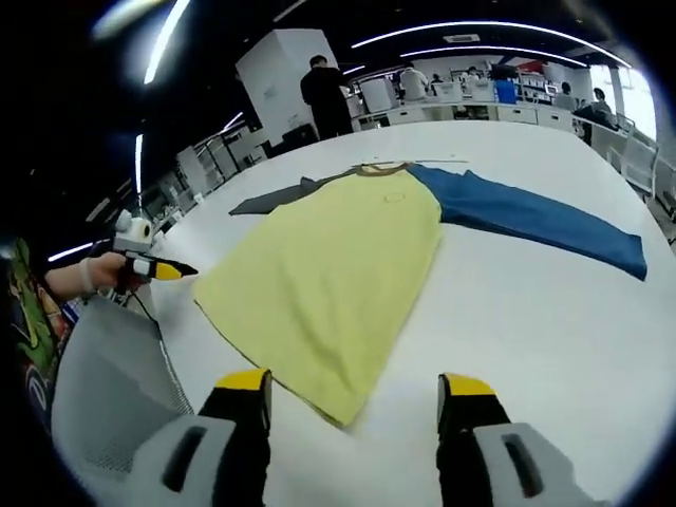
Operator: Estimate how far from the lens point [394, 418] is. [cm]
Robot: The depth is 11.9 centimetres.
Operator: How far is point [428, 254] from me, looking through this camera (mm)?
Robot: 215 millimetres.
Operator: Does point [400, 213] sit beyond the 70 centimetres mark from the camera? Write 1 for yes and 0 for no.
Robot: 0
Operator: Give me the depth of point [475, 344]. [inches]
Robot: Close to 5.4 inches.
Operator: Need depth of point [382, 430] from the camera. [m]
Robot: Depth: 0.115 metres.
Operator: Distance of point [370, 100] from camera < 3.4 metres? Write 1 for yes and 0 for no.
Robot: 1
